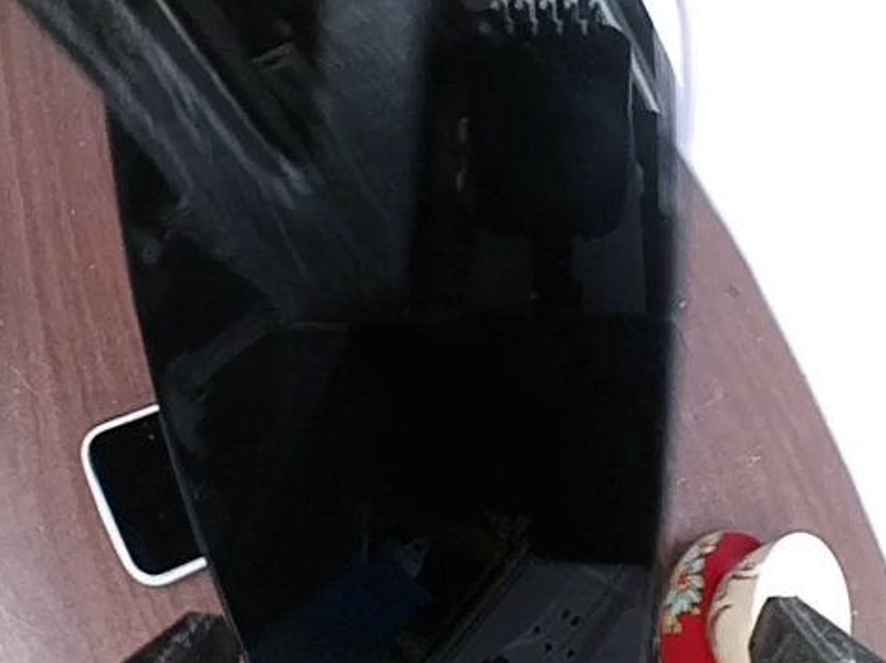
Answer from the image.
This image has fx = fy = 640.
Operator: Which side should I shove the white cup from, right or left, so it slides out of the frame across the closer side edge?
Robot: left
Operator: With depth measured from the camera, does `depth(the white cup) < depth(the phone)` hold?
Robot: no
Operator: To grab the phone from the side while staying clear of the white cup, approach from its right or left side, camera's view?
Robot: left
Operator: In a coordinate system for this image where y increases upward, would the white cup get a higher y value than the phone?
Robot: no
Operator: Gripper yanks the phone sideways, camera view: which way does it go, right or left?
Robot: right
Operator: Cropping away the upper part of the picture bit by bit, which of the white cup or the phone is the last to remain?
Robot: the white cup
